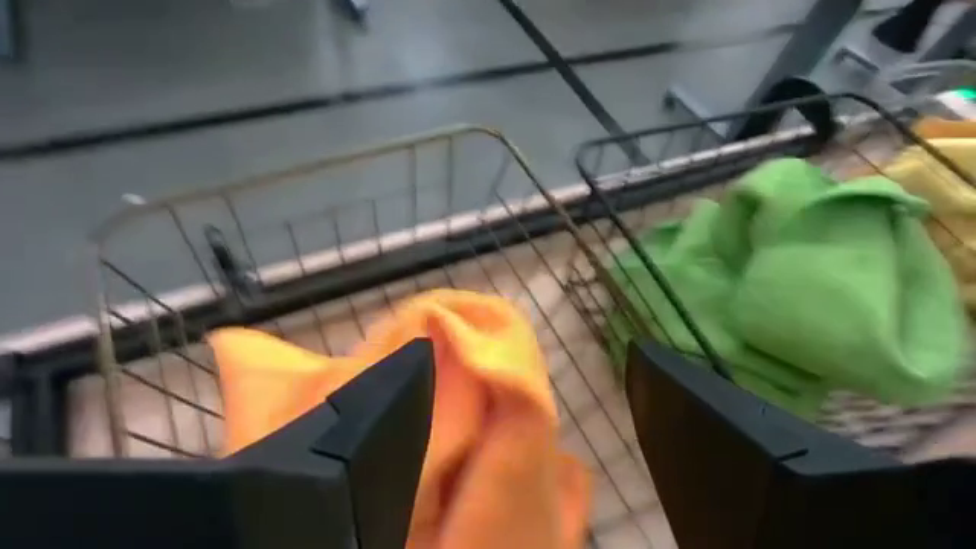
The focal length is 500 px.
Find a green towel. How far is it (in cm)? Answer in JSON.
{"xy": [804, 267], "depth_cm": 27.9}
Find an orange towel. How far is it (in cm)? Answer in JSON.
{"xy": [504, 493], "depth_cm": 21.7}
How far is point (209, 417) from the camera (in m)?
0.299
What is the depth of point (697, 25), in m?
2.523
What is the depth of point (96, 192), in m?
1.398
